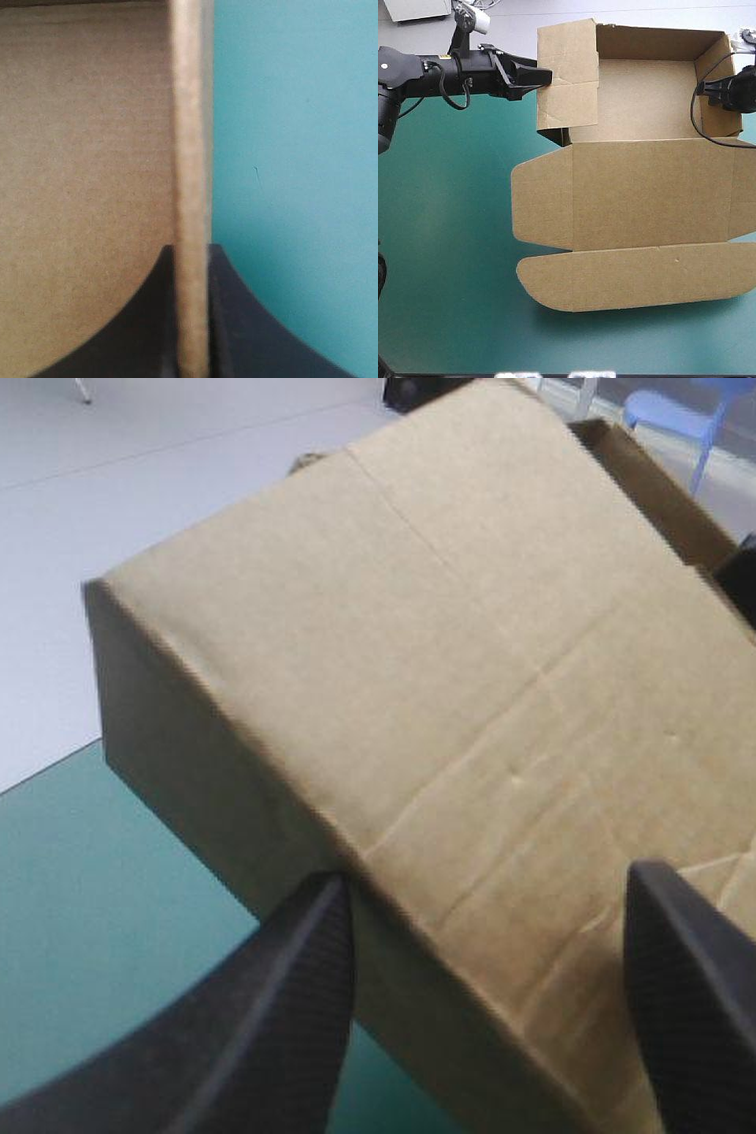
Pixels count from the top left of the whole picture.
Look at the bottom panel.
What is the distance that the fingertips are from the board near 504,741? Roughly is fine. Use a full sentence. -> The board near 504,741 lies roughly 3 centimeters from the fingertips.
